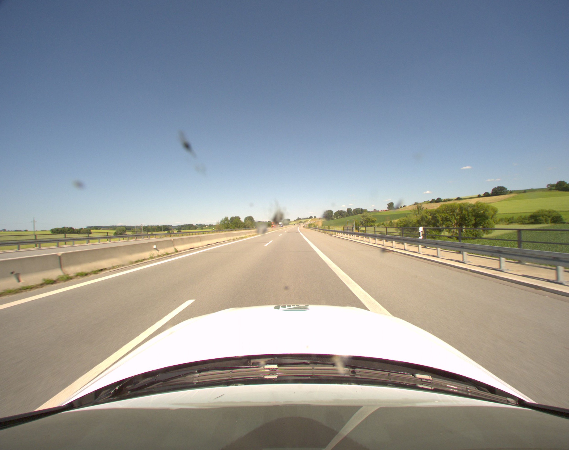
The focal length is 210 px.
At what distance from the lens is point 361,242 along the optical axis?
17.3m

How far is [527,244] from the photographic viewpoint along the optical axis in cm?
664

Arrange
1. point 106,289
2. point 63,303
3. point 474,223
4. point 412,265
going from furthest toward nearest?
point 474,223 → point 412,265 → point 106,289 → point 63,303

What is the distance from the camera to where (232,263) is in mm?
8769

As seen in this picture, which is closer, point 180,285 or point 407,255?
point 180,285

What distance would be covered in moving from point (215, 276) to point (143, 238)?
1261 inches

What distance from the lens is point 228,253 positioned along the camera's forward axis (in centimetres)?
1221

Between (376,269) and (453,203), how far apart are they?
290ft

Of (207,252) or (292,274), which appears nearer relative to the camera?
(292,274)

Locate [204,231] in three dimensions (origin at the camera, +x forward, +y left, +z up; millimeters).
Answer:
(50143, 19837, -1791)

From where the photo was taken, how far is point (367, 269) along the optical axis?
7.27m

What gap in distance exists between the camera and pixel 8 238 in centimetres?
1680

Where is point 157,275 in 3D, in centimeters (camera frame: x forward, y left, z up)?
(692, 426, -165)

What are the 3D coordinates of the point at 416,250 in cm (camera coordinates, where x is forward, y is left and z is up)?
(1093, -657, -136)

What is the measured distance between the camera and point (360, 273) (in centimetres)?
662

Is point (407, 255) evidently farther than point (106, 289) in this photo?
Yes

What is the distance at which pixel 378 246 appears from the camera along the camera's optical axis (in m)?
13.9

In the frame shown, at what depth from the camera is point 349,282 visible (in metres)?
5.67

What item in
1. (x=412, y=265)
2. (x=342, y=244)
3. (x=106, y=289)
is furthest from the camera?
(x=342, y=244)

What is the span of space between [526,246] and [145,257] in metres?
14.5

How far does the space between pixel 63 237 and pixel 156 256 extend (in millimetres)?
18533

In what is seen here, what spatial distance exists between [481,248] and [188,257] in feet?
39.0

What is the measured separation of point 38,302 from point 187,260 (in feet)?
17.3
